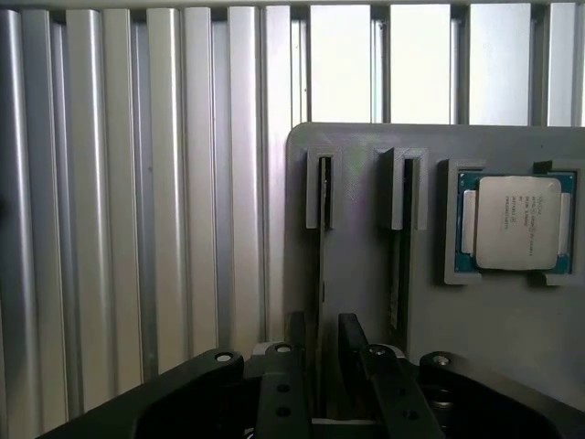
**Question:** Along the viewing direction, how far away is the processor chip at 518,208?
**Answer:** About 16.0cm

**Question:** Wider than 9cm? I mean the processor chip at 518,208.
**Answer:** No

